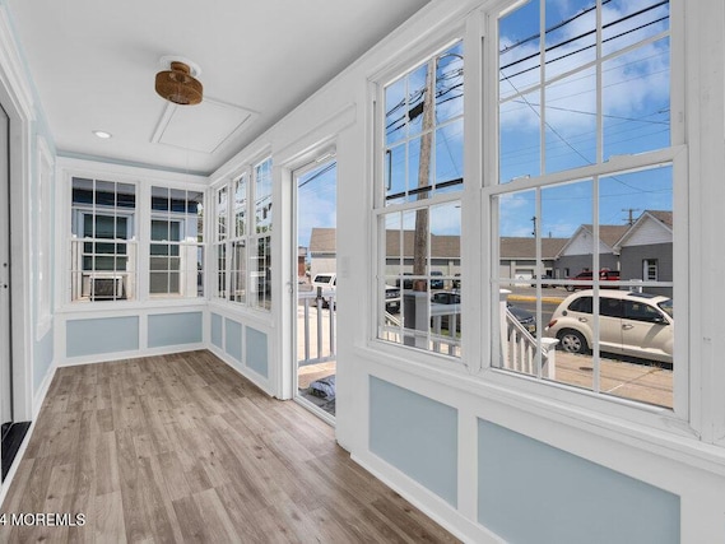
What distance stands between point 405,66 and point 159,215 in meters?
4.52

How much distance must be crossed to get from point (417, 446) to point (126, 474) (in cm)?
180

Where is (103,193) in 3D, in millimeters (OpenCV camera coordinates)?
(-3429, -1049, 5175)

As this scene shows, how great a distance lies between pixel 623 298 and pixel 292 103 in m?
2.96

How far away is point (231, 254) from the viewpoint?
5060mm

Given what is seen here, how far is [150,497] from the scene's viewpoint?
7.11ft

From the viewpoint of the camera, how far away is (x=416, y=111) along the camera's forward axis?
2.24 metres

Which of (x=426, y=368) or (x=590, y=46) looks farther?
(x=426, y=368)

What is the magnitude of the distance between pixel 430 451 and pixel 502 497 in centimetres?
44

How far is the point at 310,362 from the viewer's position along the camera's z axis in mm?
4770

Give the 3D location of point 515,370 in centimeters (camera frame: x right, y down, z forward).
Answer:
(70, 45, 175)

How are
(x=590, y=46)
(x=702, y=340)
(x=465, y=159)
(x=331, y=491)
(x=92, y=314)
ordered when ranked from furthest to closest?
(x=92, y=314) > (x=331, y=491) > (x=465, y=159) > (x=590, y=46) > (x=702, y=340)

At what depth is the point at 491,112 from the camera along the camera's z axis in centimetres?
177

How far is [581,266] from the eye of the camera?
148cm

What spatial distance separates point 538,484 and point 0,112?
158 inches

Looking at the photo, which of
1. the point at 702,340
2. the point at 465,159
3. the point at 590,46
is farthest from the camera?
the point at 465,159

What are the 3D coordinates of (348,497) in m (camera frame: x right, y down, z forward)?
(-0.08, 1.26, 2.17)

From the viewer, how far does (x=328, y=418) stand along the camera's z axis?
320cm

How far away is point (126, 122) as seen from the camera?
12.5 feet

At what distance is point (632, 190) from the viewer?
4.35 feet

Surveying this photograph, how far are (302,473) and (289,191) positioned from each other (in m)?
2.37

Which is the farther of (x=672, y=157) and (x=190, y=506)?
(x=190, y=506)
